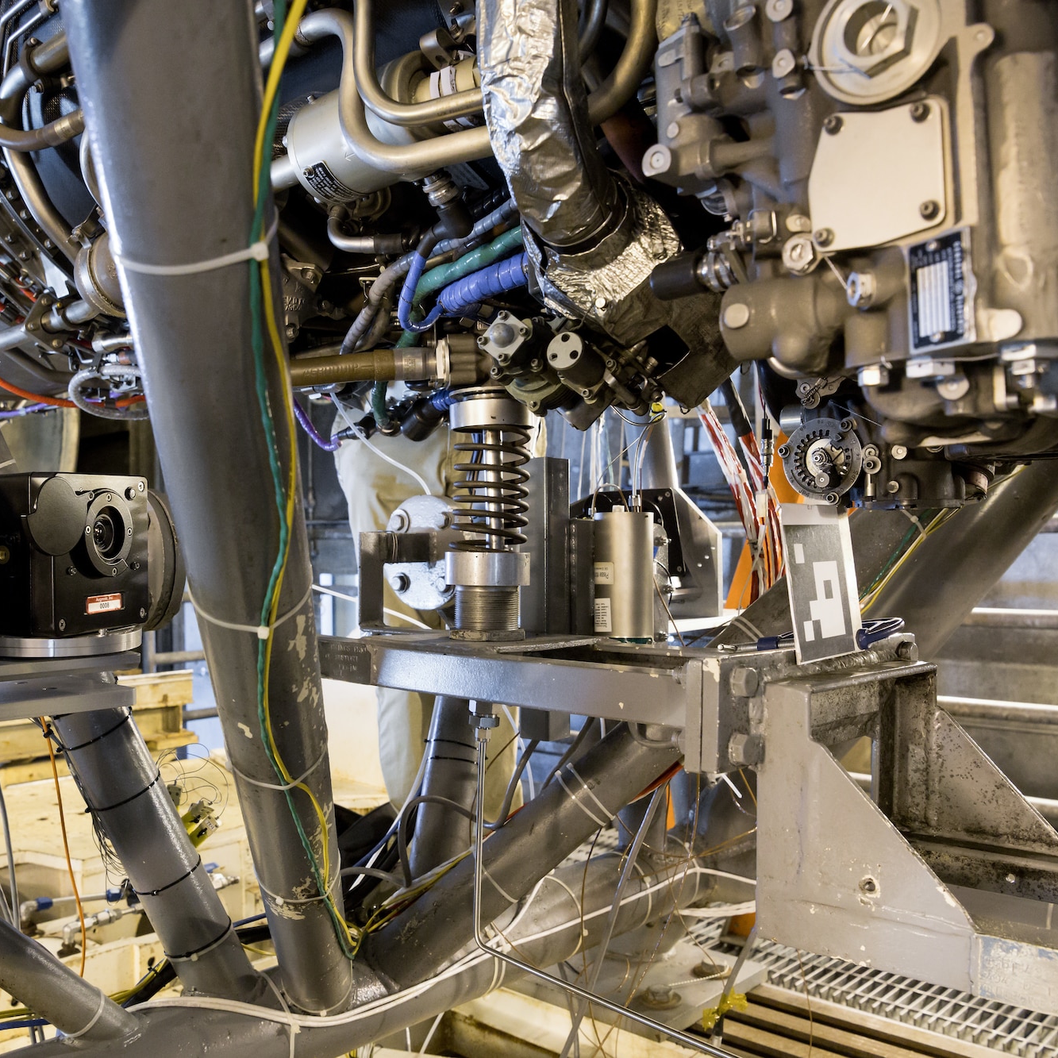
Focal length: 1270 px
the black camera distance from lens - 41 inches.
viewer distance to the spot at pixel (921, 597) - 56 inches.
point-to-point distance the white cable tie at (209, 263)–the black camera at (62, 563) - 14 inches.
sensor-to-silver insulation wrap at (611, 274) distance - 41 inches.
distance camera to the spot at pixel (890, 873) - 35 inches.
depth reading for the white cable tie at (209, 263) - 31 inches.
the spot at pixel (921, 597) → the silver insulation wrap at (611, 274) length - 25 inches.
